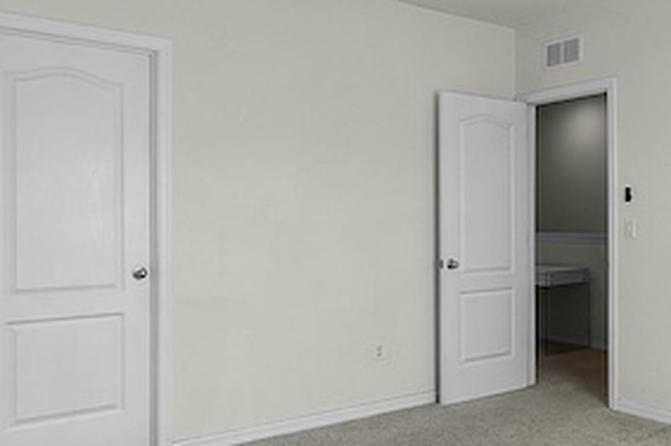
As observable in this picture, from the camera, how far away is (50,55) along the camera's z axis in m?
3.73

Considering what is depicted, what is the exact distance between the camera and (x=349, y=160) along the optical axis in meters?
4.54

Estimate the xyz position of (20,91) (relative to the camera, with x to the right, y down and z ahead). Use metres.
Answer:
(-1.43, -0.62, 3.67)

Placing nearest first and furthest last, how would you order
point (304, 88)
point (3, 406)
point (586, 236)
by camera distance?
1. point (3, 406)
2. point (304, 88)
3. point (586, 236)

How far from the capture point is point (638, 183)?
4222 millimetres

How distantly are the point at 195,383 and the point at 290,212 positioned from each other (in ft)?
3.45

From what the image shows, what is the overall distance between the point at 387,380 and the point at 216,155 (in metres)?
1.77

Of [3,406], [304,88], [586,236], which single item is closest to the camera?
[3,406]

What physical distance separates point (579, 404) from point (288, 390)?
1859 mm

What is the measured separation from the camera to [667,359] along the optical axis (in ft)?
13.3

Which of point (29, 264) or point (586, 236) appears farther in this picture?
point (586, 236)

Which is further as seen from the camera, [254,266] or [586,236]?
[586,236]

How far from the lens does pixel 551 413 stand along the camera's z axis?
4.41 m

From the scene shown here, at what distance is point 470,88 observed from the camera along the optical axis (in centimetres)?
499

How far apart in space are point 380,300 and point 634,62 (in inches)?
85.0

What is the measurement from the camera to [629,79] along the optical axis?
4247 mm

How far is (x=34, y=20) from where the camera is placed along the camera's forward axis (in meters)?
3.63

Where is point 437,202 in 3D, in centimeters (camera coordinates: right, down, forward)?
(69, -14, 483)

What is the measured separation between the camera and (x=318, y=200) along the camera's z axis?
14.5ft

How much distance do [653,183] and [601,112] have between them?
2.43m

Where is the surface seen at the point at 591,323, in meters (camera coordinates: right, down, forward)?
(2.38, 0.94, 6.54)

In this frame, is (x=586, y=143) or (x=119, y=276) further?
(x=586, y=143)

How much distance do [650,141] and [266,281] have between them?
2.40 metres
